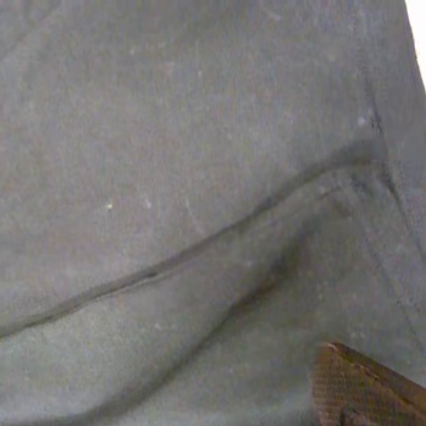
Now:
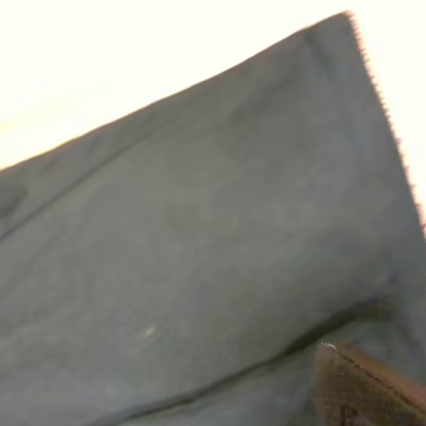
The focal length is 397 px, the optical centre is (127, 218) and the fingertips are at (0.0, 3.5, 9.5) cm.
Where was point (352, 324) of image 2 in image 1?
[328, 173]
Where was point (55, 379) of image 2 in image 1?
[13, 266]
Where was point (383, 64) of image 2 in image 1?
out of view
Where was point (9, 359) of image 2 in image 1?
out of view
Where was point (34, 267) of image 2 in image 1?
out of view
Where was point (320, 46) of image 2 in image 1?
out of view
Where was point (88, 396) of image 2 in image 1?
[49, 280]
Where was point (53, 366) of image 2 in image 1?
[9, 253]
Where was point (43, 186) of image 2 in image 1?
out of view
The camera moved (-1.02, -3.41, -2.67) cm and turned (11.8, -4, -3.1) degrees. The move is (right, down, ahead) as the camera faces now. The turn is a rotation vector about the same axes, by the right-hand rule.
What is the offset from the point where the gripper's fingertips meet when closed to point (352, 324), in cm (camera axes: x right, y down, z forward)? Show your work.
Match in image 1: (328, 173)
Lens distortion: small
Corrected for the turn = (328, 173) rotated by (-11.8, 4, 3.1) degrees = (364, 267)
Disparity in y = 267 - 324 = -57 px
Pixels from centre = 267 - 218 = 49 px
Depth = (focal length · move down - pixels from centre · move ahead) / disparity = (397 · (-3.41) - 49 · (-2.67)) / (-57) = (-1353.77 - (-130.83)) / (-57) = -1222.94 / (-57) = 21.5 cm
Right of the camera ≈ 12.4 cm
Down from the camera ≈ 5.8 cm
From the fingertips = (right, down, depth) - fingertips = (12.4, 5.8, 21.5) - (0.0, 3.5, 9.5) = (12.4, 2.3, 12.0) cm
Is that point where the fingertips would close? no
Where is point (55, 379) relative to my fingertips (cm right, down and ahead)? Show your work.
Match in image 1: (13, 266)
Lens distortion: small
Corrected for the turn = (13, 266) rotated by (-11.8, 4, 3.1) degrees = (33, 345)
Disparity in y = 345 - 379 = -34 px
Pixels from centre = 345 - 218 = 127 px
Depth = (focal length · move down - pixels from centre · move ahead) / disparity = (397 · (-3.41) - 127 · (-2.67)) / (-34) = (-1353.77 - (-339.09)) / (-34) = -1014.68 / (-34) = 29.8 cm
Right of the camera = (x - centre x) · depth / focal length = (55 - 127) · 29.8 / 397 = -5.4 cm
Down from the camera = (y - centre y) · depth / focal length = (379 - 218) · 29.8 / 397 = 12.1 cm
From the fingertips = (right, down, depth) - fingertips = (-5.4, 12.1, 29.8) - (0.0, 3.5, 9.5) = (-5.4, 8.6, 20.3) cm
Is that point where the fingertips would close? no
